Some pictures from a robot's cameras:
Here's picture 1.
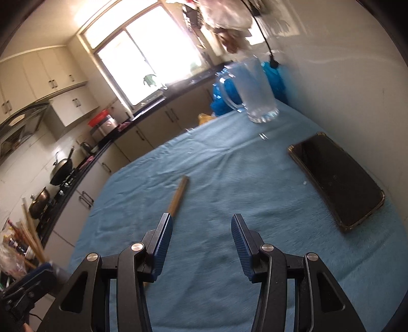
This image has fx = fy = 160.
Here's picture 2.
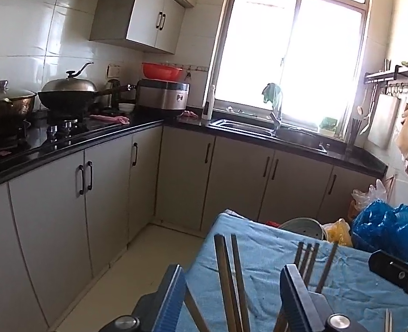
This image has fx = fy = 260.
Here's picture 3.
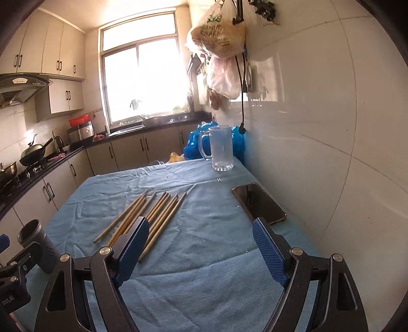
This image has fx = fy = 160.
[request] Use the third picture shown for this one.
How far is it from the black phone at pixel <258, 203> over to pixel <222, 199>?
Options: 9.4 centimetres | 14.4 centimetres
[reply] 9.4 centimetres
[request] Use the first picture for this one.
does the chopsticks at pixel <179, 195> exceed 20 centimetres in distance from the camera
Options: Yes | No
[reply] Yes
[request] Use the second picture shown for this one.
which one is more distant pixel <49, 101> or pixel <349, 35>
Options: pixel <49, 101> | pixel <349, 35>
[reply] pixel <349, 35>
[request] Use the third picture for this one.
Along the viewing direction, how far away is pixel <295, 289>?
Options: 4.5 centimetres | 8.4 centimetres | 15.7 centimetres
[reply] 4.5 centimetres
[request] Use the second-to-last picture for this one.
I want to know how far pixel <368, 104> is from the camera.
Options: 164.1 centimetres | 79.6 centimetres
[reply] 164.1 centimetres
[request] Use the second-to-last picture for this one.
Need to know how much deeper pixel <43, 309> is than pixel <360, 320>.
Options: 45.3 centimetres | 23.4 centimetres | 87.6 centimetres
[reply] 45.3 centimetres
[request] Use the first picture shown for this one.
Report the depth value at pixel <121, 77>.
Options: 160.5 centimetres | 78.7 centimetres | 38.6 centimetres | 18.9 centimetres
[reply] 160.5 centimetres
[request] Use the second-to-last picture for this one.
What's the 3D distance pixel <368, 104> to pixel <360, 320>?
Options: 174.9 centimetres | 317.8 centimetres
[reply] 174.9 centimetres
